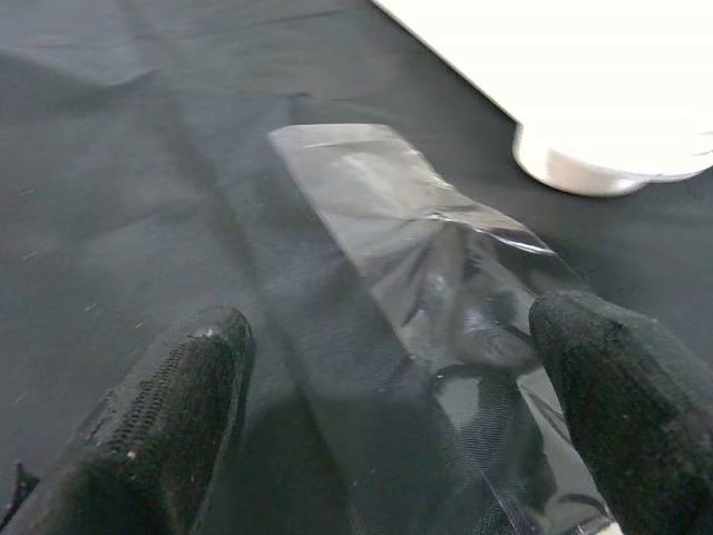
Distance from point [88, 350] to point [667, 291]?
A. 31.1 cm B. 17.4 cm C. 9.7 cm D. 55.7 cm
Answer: B. 17.4 cm
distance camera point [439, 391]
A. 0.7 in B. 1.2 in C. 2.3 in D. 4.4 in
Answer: D. 4.4 in
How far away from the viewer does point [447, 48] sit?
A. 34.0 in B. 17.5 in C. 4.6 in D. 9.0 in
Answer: D. 9.0 in
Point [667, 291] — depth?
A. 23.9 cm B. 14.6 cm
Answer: B. 14.6 cm
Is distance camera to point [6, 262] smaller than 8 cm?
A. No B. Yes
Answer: A. No
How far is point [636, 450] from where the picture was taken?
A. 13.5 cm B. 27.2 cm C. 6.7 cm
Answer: C. 6.7 cm
